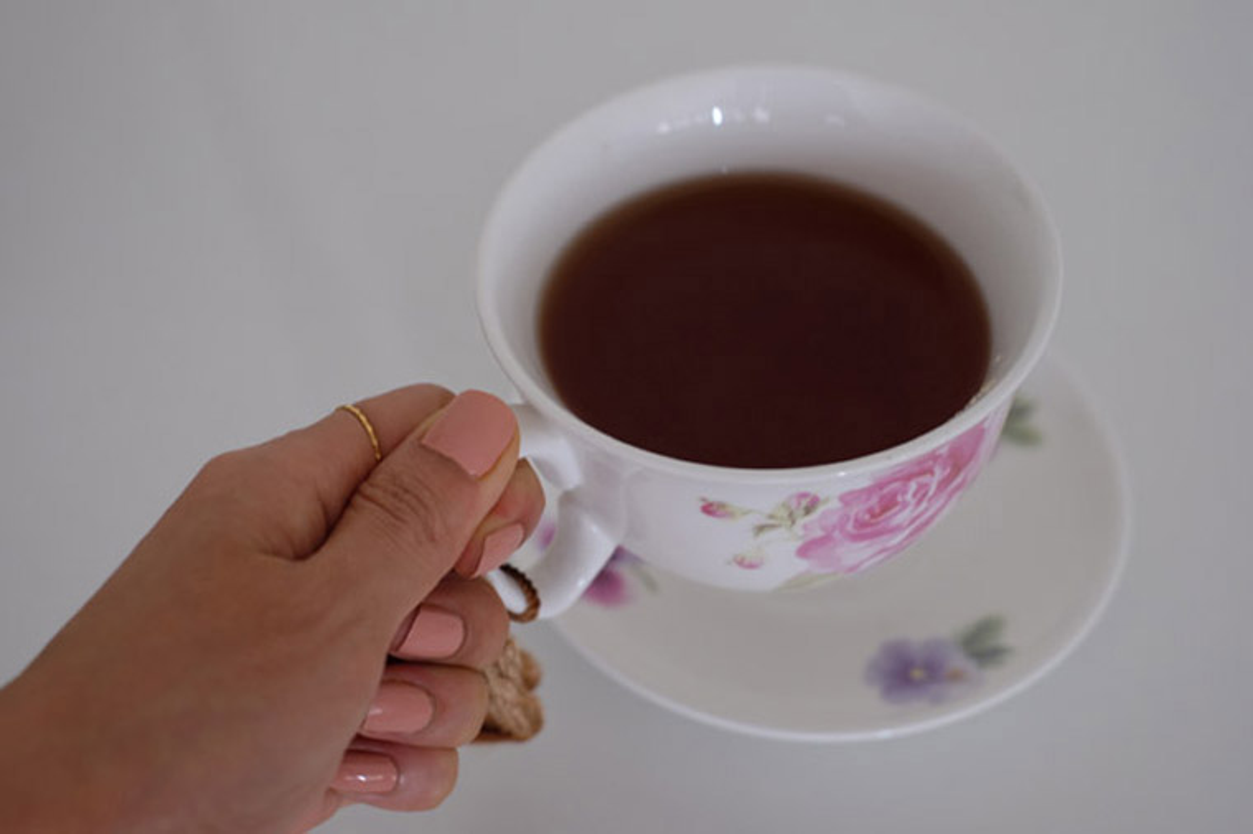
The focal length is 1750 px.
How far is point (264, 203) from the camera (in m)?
0.423
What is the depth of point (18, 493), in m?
0.378
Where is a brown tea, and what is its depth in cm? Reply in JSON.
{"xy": [764, 322], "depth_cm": 32.9}
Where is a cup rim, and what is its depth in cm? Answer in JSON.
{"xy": [772, 473], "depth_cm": 26.4}
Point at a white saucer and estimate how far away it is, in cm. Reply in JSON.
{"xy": [892, 609], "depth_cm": 32.8}
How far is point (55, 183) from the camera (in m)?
0.435
